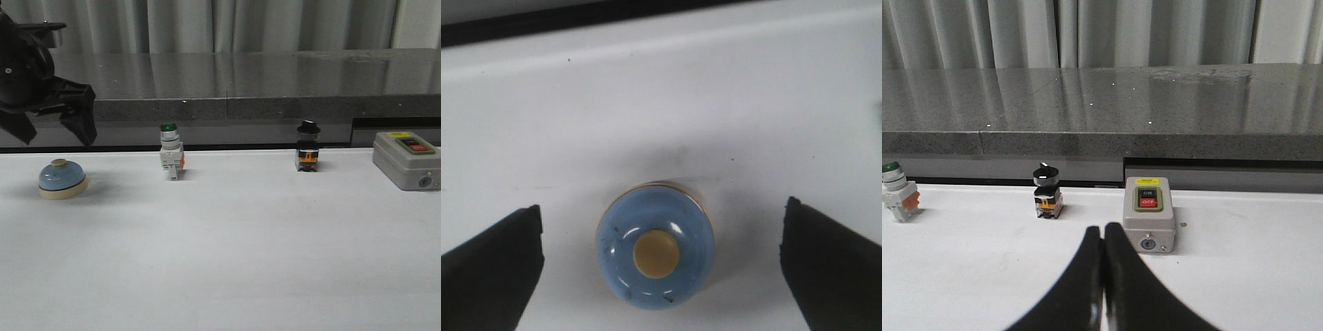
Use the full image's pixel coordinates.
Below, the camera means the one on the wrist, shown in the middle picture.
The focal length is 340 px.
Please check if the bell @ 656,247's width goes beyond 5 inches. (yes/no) no
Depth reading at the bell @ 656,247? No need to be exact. 6 inches
